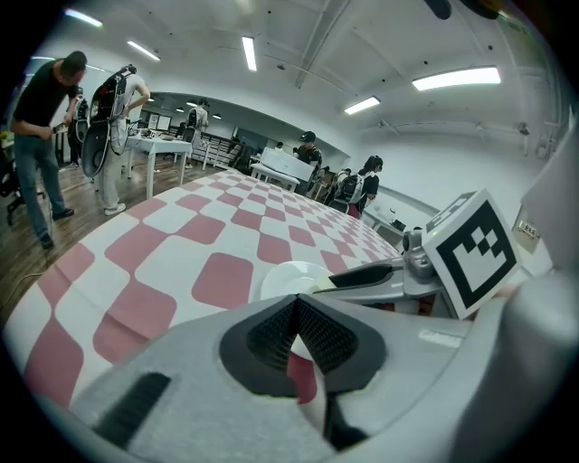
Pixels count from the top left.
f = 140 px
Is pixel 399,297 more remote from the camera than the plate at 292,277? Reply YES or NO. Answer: NO
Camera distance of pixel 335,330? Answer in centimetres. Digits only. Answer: 6.5
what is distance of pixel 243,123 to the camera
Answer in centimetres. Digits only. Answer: 385.5
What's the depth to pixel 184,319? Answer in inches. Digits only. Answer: 3.7
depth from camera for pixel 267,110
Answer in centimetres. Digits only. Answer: 318.8
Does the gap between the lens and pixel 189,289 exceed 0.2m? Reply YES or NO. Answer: NO
